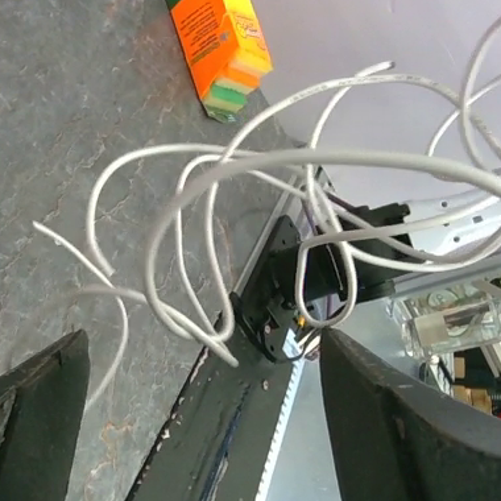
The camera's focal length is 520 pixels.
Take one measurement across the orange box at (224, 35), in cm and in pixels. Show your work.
Real size ≈ 9.4 cm
Edges: (182, 50), (259, 24)
Apparent size = √((259 - 182)² + (50 - 24)²) = 81 px
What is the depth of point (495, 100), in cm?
68.0
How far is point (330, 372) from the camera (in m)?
0.135
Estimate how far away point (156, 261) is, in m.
0.429
